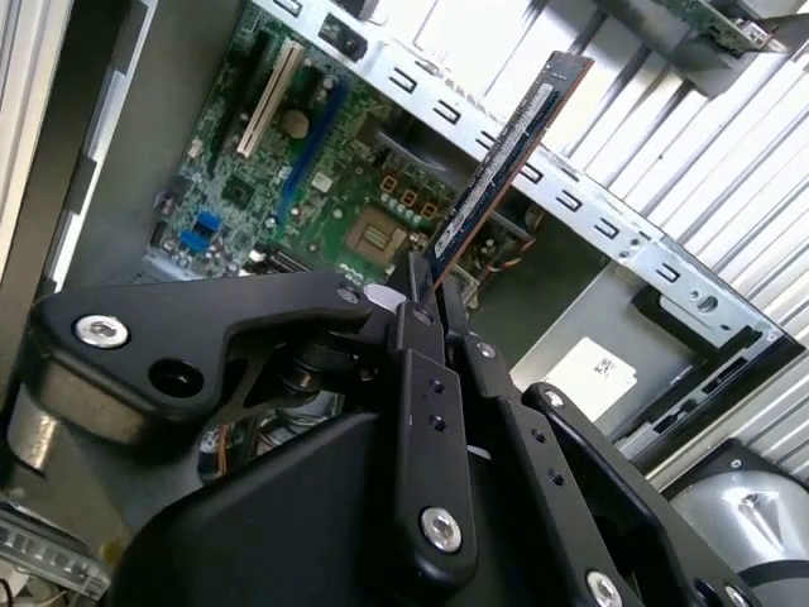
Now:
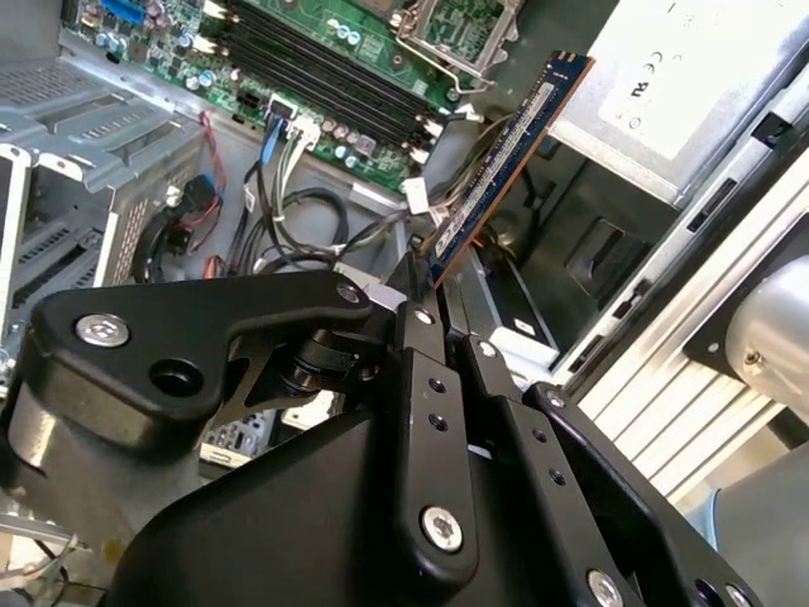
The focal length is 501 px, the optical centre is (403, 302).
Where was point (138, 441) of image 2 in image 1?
on the gripper
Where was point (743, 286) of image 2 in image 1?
[675, 489]
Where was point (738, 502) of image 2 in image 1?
out of view
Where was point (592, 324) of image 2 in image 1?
hidden
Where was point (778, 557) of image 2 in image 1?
out of view
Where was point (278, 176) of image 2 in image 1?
hidden
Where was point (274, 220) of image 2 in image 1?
hidden
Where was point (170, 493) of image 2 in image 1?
on the gripper
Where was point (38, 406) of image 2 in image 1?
on the gripper
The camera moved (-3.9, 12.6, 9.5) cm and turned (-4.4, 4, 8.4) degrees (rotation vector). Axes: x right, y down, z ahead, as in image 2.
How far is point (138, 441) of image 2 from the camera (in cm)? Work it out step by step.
Match in image 1: it moves with the camera, so can't triangulate
Depth by eye: about 6.3 cm
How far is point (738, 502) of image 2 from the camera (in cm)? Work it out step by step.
Match in image 1: out of view, so can't triangulate
Depth by eye: about 37.2 cm
